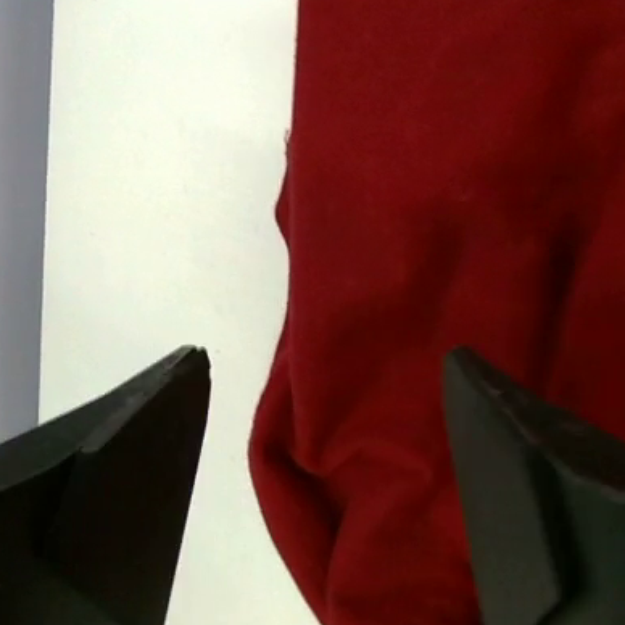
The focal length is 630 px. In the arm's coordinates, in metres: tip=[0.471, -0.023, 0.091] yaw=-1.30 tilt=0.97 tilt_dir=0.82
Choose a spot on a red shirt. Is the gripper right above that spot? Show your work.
Red shirt: at (553, 215)
Spot straight below the gripper: (433, 324)
Gap right in the image: about 0.035 m
Gap up in the image: about 0.032 m
Image right, in the arm's axes = (cos(yaw), sin(yaw)) = (cos(-1.30), sin(-1.30)) = (0.267, -0.964)
Image up, in the arm's axes = (-sin(yaw), cos(yaw)) = (0.964, 0.267)
Move = gap right * image right + gap up * image up = 0.035 * (0.267, -0.964) + 0.032 * (0.964, 0.267) = (0.040, -0.025) m
Goal = tip + move = (0.471, -0.023) + (0.040, -0.025) = (0.511, -0.048) m
Length of the move = sqrt(0.040^2 + (-0.025)^2) = 0.047 m
Lined up (within 0.02 m)? 0.047 >= 0.02, so no
